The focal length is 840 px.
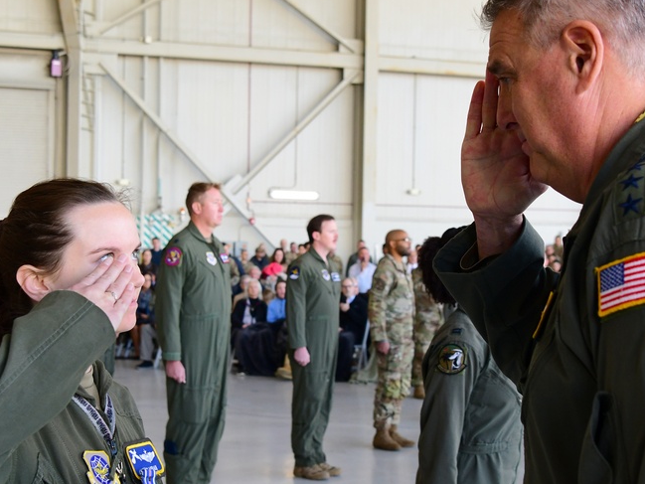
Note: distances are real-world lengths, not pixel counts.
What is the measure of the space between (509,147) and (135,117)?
13101 mm

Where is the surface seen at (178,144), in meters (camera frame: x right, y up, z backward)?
(-2.34, 1.58, -13.81)

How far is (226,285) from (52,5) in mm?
9976

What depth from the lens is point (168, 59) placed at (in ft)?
45.5

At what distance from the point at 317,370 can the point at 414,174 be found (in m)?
8.59

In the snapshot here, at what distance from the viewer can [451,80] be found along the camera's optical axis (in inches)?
571

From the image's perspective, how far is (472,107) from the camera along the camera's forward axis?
4.64 feet

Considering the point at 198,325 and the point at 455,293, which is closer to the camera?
the point at 455,293

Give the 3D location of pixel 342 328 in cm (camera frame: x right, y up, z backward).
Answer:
(27, -117, -1130)

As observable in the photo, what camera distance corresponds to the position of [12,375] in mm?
1311

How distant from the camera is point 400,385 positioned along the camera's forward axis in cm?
698

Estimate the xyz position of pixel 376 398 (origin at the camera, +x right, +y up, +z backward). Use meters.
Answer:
(0.45, -1.32, -7.07)

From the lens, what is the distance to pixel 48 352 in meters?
1.34

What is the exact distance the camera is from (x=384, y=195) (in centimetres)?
1428

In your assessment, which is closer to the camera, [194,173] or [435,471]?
[435,471]

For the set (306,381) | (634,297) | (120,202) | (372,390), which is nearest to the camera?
(634,297)

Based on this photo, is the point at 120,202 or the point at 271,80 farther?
the point at 271,80

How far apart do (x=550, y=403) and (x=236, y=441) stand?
6271mm

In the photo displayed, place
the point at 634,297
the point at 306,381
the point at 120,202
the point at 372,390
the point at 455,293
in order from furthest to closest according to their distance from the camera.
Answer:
the point at 372,390
the point at 306,381
the point at 120,202
the point at 455,293
the point at 634,297

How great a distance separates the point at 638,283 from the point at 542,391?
0.22m

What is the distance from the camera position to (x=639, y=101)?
1.08m

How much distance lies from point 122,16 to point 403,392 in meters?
9.10

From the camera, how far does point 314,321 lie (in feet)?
21.1
